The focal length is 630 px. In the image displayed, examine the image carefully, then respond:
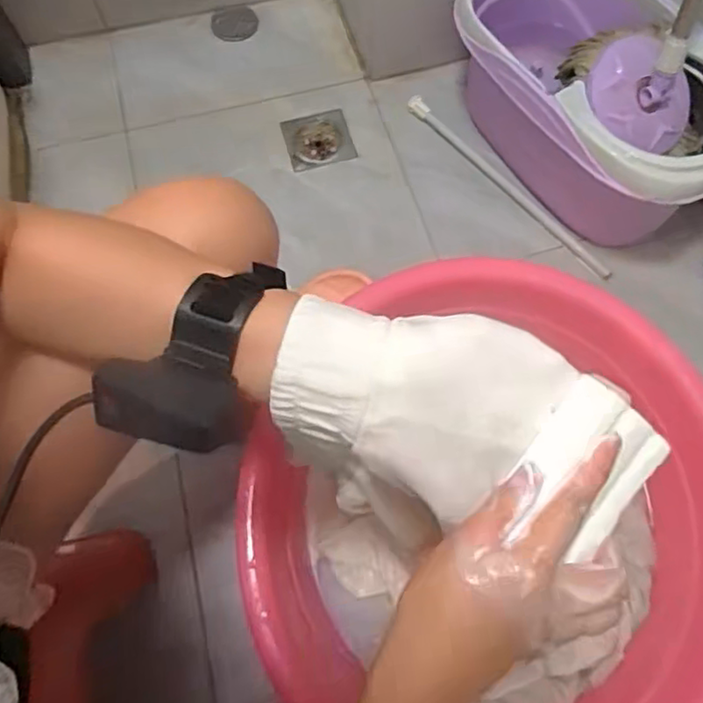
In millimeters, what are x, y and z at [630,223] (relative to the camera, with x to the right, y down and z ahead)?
(395, -184, 842)

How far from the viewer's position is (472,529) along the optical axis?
0.338 m

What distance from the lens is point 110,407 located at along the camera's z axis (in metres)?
0.321

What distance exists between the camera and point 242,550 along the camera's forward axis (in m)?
0.614

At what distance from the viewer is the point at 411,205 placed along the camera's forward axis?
90.7 cm

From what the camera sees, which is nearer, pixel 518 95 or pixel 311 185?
pixel 518 95

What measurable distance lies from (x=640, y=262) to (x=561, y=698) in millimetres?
531

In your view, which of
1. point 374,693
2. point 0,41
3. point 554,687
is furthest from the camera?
point 0,41

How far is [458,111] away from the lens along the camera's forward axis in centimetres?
92.9

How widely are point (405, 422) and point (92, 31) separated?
3.197 ft

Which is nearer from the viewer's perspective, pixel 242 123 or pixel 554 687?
pixel 554 687

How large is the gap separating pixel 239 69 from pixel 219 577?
27.96 inches

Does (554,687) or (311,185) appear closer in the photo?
(554,687)

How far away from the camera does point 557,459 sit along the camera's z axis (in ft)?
1.151

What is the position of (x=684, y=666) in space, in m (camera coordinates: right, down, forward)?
(0.294, 0.261, 0.600)

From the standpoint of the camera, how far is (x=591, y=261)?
863mm

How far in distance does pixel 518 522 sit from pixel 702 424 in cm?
39.9

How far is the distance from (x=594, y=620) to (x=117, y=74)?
0.958 m

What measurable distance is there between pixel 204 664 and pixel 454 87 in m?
0.813

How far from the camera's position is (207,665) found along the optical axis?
29.57 inches

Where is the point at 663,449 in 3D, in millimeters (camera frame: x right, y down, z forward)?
(175, 50, 359)

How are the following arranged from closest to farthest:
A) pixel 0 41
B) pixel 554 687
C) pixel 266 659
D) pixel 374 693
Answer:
1. pixel 374 693
2. pixel 266 659
3. pixel 554 687
4. pixel 0 41

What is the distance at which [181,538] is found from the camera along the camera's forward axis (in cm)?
77.5
